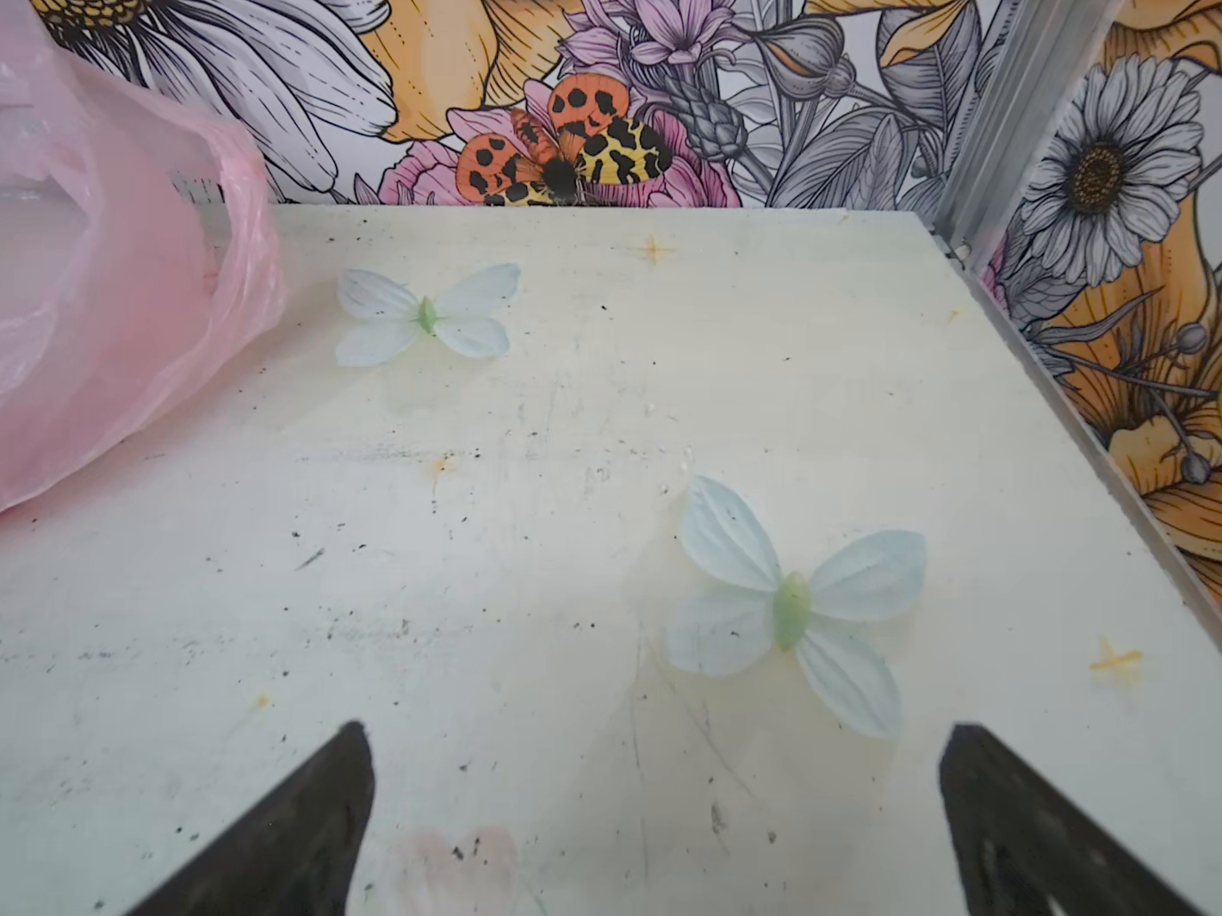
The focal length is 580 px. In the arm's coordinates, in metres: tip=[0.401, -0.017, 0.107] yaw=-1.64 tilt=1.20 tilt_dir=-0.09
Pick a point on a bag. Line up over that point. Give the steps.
Bag: at (47, 311)
Going straight down, the gripper lands at: (638, 866)
Error right in the picture ≈ -0.208 m
Error up in the picture ≈ 0.140 m
Picture right, in the arm's axes = (cos(yaw), sin(yaw)) = (cos(-1.64), sin(-1.64)) = (-0.069, -0.998)
Picture up, in the arm's axes = (-sin(yaw), cos(yaw)) = (0.998, -0.069)
Move = error right × picture right + error up × picture up = -0.208 × (-0.069, -0.998) + 0.140 × (0.998, -0.069) = (0.154, 0.198) m
Target = tip + move = (0.401, -0.017) + (0.154, 0.198) = (0.555, 0.181) m
Length of the move = √(0.154² + 0.198²) = 0.251 m
Lined up before moving (within 0.02 m)? 0.251 ≥ 0.02, so no
